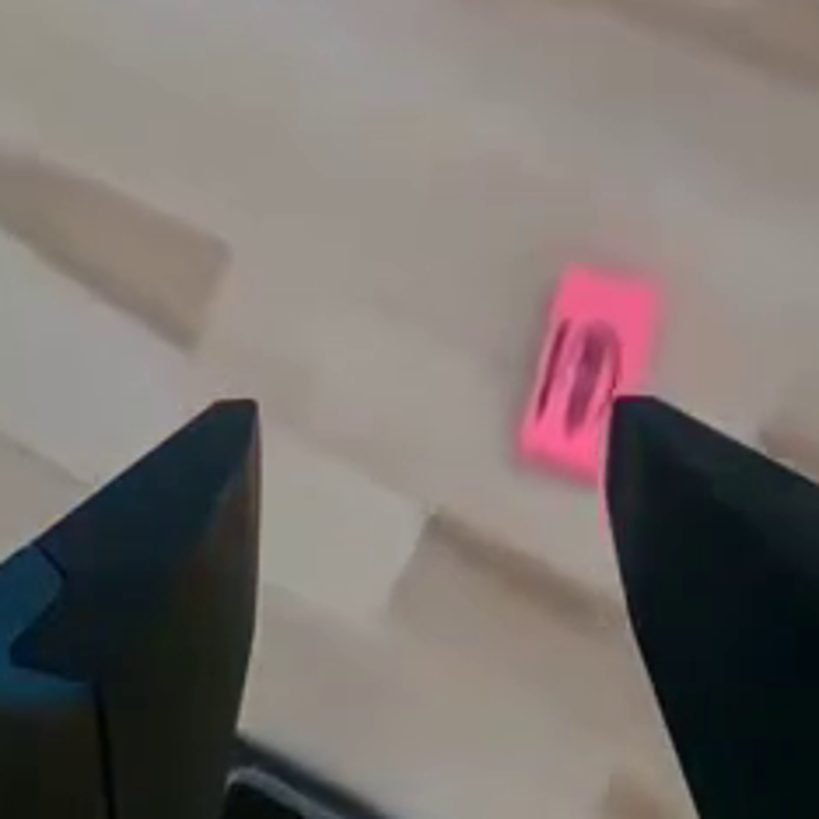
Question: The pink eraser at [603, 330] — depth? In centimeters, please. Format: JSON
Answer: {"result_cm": 24.8}

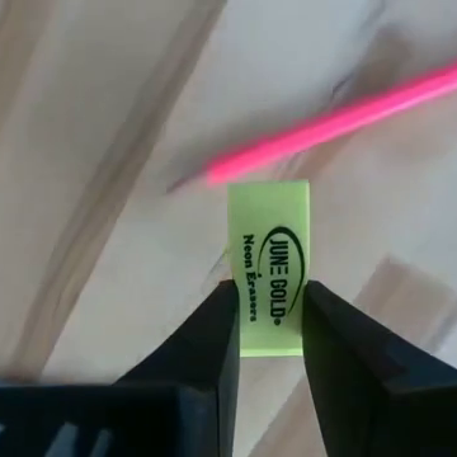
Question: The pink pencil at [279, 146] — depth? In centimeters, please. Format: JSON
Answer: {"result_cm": 12.9}

